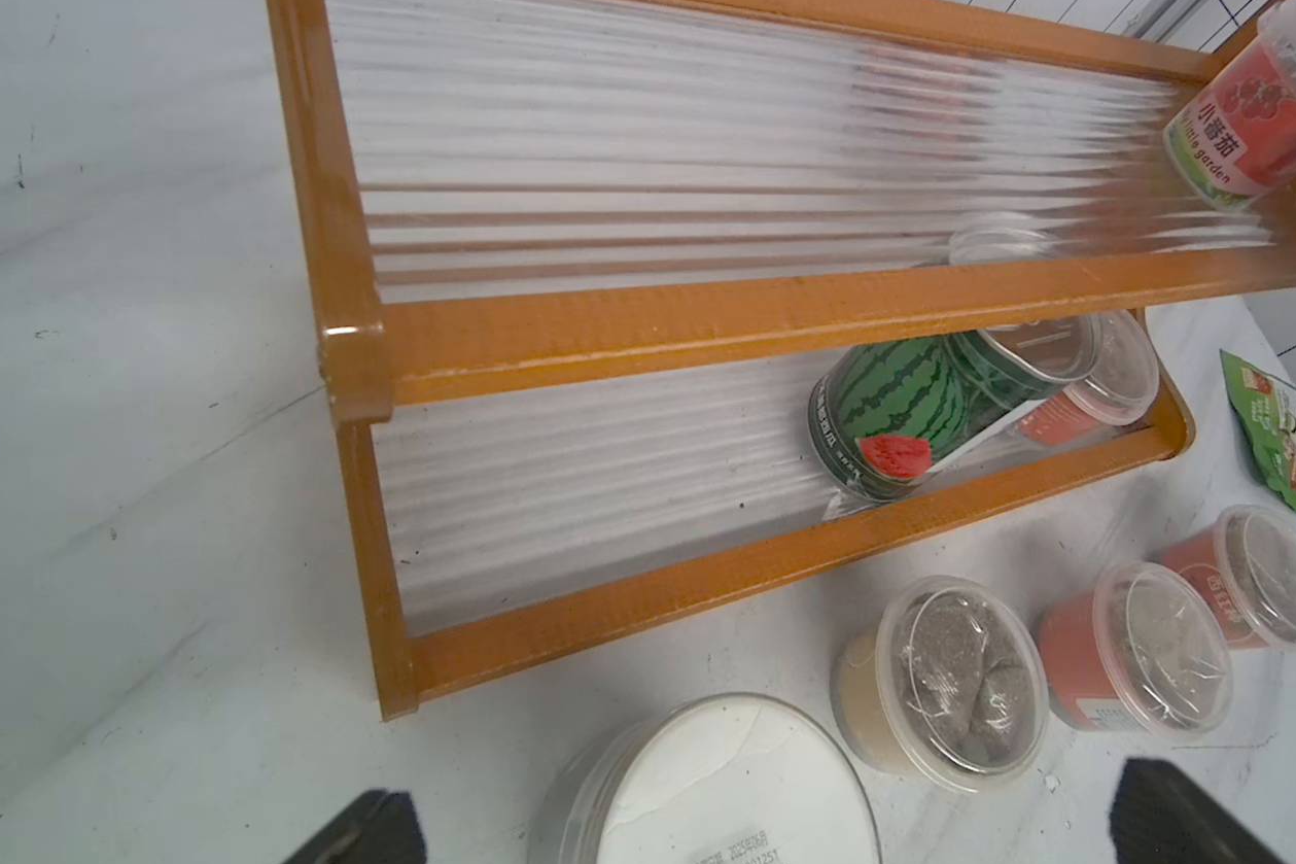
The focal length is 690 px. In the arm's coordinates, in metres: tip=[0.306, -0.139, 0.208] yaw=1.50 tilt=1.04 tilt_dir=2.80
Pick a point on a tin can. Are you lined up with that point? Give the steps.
Tin can: at (901, 405)
Going straight down, the gripper lands at: (501, 824)
Offset right in the picture ≈ 0.129 m
Offset up in the picture ≈ 0.145 m
Picture right, in the arm's axes = (cos(yaw), sin(yaw)) = (cos(1.50), sin(1.50)) = (0.071, 0.997)
Picture up, in the arm's axes = (-sin(yaw), cos(yaw)) = (-0.997, 0.071)
Move = offset right * picture right + offset up * picture up = 0.129 * (0.071, 0.997) + 0.145 * (-0.997, 0.071) = (-0.135, 0.139) m
Target = tip + move = (0.306, -0.139) + (-0.135, 0.139) = (0.171, 0.000) m
Distance to move = sqrt((-0.135)^2 + 0.139^2) = 0.194 m
Lined up (within 0.02 m)? 0.194 >= 0.02, so no
